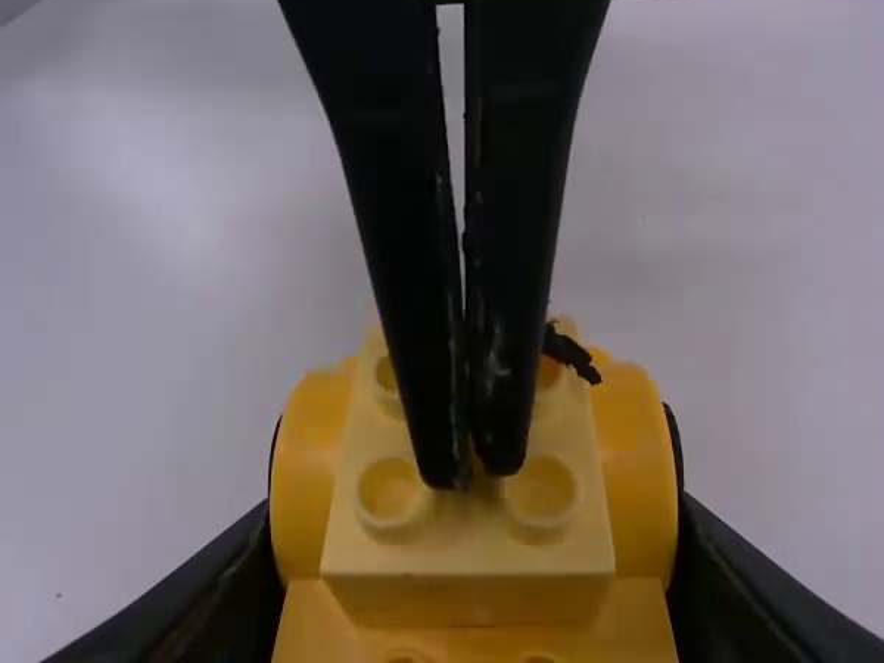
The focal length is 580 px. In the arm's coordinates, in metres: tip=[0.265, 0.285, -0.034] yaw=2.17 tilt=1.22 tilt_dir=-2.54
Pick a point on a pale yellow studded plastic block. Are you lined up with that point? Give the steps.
Pale yellow studded plastic block: pixel (473, 554)
Going straight down, the gripper lands at: (477, 528)
Gap right in the image ~ 0.000 m
Gap up in the image ~ -0.016 m
Image right, in the arm's axes = (cos(yaw), sin(yaw)) = (cos(2.17), sin(2.17)) = (-0.564, 0.826)
Image up, in the arm's axes = (-sin(yaw), cos(yaw)) = (-0.826, -0.564)
Move = gap right * image right + gap up * image up = 0.000 * (-0.564, 0.826) + (-0.016) * (-0.826, -0.564) = (0.013, 0.009) m
Target = tip + move = (0.265, 0.285) + (0.013, 0.009) = (0.278, 0.294) m
Distance to move = sqrt(0.013**2 + 0.009**2) = 0.016 m
Lined up (within 0.02 m)? 0.016 < 0.02, so yes
